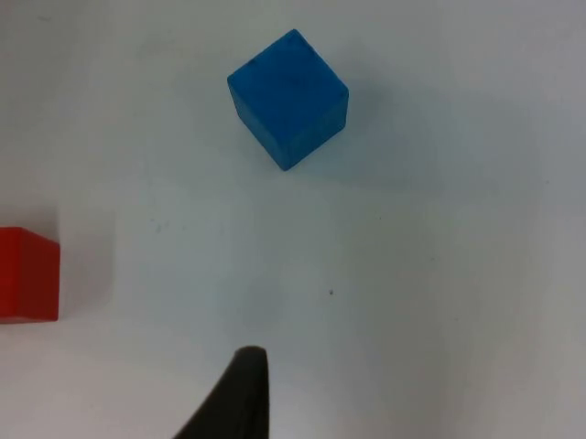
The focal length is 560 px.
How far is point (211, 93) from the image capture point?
0.366m

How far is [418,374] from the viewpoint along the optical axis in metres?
0.320

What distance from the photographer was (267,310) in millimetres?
332

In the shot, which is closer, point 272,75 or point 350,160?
point 272,75

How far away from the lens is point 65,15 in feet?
1.259

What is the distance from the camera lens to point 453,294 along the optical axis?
33.0 cm

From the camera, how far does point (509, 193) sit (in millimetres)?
343

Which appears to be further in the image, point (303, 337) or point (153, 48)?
point (153, 48)

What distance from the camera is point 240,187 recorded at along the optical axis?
1.149 feet

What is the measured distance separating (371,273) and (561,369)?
0.388ft

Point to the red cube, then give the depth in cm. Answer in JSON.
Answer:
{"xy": [27, 274], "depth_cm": 30.0}

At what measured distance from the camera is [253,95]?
30.7 centimetres

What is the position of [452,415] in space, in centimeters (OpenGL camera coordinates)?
(9.0, -10.1, -31.4)

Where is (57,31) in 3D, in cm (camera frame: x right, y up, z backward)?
(-15.9, 13.8, -38.1)

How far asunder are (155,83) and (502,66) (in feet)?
0.740

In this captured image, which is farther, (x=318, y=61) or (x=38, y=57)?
(x=38, y=57)

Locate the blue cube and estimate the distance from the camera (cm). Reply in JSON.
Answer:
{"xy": [288, 100], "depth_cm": 30.6}

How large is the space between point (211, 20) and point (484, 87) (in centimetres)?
18.6

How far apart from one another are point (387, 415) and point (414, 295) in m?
0.070
